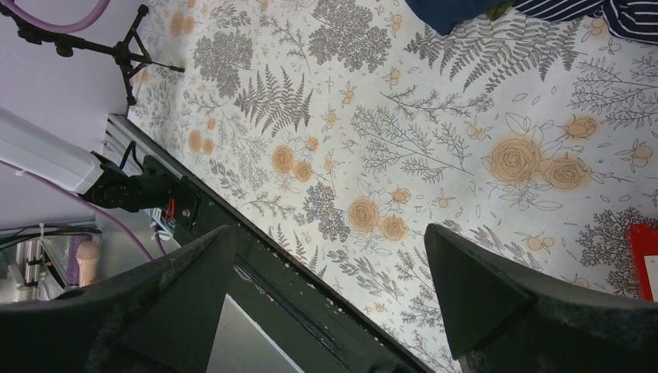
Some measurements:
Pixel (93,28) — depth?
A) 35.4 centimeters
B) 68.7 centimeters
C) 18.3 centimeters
B)
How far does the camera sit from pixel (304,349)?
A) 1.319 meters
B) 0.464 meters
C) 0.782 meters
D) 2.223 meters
B)
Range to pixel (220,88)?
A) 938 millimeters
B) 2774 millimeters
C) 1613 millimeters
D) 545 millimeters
D)
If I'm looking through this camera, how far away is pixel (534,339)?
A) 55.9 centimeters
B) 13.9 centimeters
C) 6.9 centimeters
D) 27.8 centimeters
C)
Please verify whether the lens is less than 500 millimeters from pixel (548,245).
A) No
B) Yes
B)
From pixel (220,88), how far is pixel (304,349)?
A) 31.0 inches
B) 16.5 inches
B)
